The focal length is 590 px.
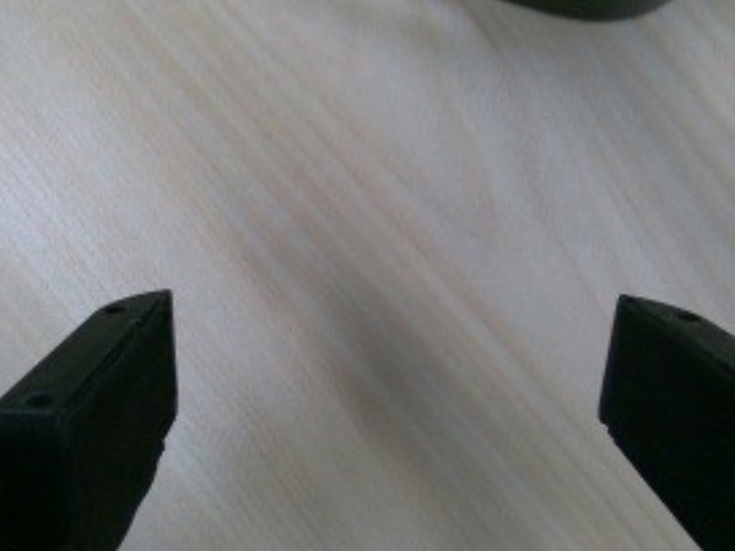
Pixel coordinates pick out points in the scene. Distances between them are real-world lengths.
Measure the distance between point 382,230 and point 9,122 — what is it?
0.320ft

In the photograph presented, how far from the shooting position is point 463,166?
0.15m

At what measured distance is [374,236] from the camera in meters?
0.15

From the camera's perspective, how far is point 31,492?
0.203 feet

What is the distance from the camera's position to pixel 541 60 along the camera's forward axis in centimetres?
14.9

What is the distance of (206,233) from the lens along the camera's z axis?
14.7 cm

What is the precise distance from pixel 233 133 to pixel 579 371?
0.352 feet

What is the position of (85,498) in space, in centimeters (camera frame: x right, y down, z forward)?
(-3.2, 2.5, 6.4)

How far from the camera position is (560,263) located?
15.3 centimetres

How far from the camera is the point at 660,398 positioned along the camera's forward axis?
85mm

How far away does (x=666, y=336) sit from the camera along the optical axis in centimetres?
8.5

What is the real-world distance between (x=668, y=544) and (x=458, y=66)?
137mm

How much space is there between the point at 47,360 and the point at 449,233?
10.2 centimetres

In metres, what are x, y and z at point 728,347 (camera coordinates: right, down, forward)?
(0.047, 0.009, 0.080)

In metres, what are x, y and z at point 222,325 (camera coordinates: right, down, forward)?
(-0.037, 0.013, 0.149)

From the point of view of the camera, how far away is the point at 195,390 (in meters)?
0.15
